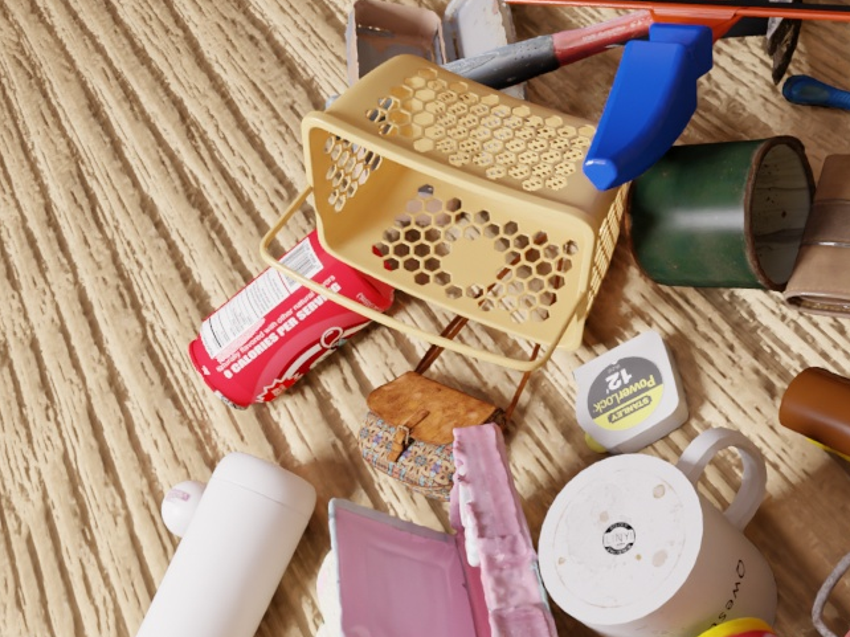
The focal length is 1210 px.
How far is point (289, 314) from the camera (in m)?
0.815
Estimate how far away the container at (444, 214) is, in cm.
72.1
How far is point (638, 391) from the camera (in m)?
0.695
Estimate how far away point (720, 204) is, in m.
0.654
